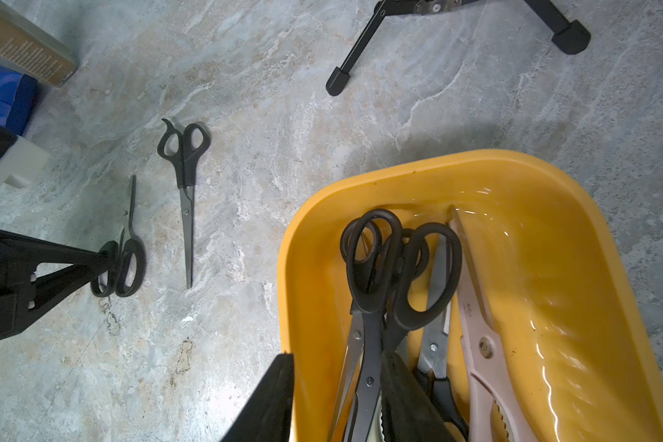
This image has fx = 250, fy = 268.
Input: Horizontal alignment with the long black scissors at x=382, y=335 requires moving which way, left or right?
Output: right
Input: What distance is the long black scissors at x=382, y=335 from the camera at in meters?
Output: 0.16 metres
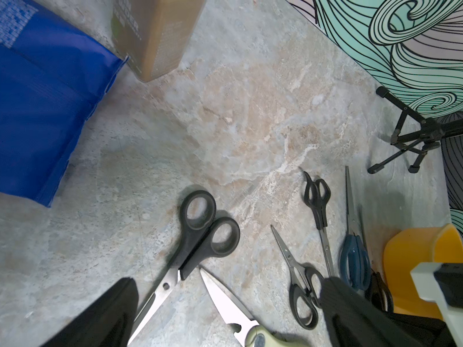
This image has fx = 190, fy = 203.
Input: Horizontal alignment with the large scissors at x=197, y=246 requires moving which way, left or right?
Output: left
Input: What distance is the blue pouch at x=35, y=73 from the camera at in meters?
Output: 0.12 metres
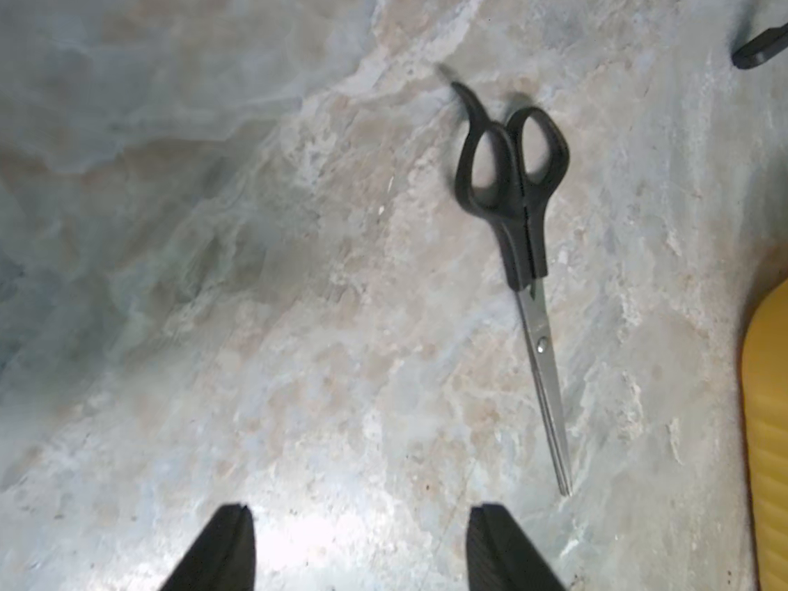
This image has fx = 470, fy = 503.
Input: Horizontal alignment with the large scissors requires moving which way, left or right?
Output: right
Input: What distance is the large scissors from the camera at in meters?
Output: 0.17 metres
